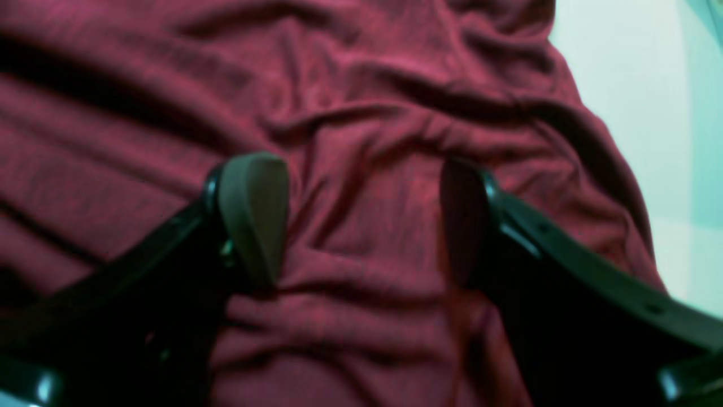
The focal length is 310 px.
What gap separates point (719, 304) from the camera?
176 mm

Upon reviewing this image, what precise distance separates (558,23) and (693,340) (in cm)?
20.0

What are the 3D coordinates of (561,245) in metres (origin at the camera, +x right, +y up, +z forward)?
(0.042, -0.009, 0.066)

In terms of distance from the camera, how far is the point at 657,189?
17.9 cm

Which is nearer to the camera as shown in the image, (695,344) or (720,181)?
(695,344)

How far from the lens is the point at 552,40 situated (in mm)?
175

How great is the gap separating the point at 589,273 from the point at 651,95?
0.714 ft

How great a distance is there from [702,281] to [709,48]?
0.201m

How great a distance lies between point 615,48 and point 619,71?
0.055 ft

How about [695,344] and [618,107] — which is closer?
[695,344]

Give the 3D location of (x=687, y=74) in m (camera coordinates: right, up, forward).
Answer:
(0.236, 0.094, 0.220)

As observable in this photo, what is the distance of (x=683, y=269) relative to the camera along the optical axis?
0.172 metres

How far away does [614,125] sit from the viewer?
7.02 inches

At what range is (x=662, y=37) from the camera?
21.9 cm

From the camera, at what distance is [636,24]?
210 millimetres

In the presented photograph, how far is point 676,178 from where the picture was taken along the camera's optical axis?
0.188 m

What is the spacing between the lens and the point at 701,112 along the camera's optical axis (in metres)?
0.216

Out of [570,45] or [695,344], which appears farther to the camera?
[570,45]

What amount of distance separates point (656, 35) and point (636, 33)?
0.96 inches

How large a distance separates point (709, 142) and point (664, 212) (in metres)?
0.089

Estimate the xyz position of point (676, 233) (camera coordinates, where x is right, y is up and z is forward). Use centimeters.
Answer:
(18.1, -1.7, 17.6)
